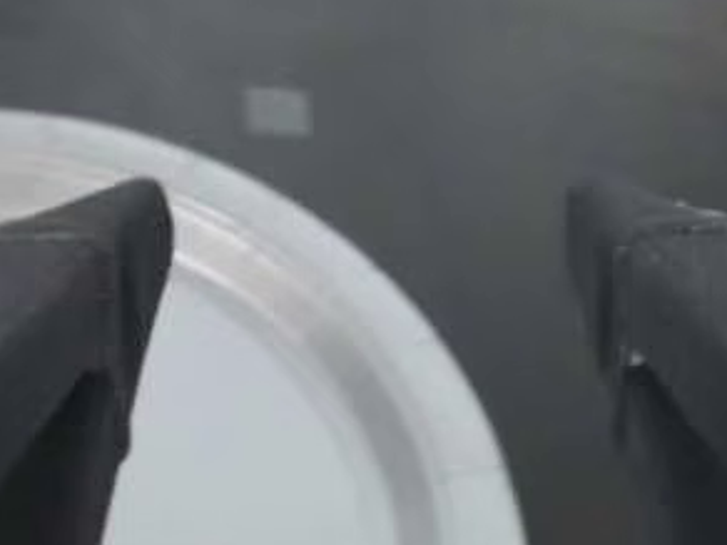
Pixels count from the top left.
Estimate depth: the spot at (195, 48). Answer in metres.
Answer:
about 0.486 m
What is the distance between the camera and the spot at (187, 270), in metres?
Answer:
about 0.430 m
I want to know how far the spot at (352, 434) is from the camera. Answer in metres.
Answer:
about 0.408 m
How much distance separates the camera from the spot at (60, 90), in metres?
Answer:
about 0.464 m
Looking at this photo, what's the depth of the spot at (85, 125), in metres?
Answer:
about 0.445 m
